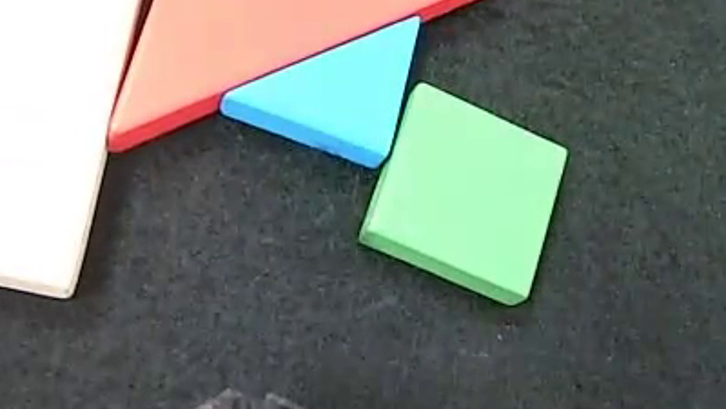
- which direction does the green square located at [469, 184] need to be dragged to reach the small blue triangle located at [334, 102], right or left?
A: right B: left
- B
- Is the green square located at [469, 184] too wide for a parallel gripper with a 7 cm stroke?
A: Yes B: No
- B
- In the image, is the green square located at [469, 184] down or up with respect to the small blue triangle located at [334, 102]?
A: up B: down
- B
